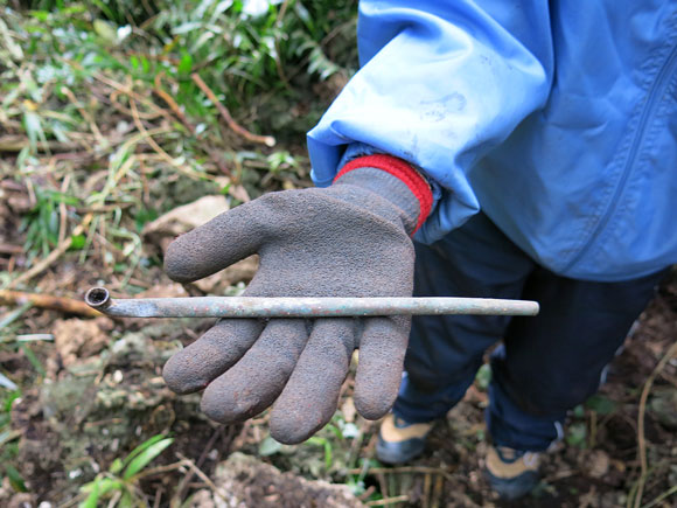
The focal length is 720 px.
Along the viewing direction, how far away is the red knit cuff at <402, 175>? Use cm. Estimated at 50.4 cm.
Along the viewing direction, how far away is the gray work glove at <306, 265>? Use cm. Estimated at 50.0 cm.
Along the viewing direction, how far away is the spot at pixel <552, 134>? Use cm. Estimated at 52.7 cm.
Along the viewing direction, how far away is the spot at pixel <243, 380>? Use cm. Estimated at 45.2 cm.
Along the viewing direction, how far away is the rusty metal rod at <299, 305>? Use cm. Estimated at 47.4 cm.
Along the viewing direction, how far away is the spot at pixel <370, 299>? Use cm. Estimated at 47.3 cm.
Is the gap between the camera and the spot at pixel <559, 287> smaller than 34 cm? Nope
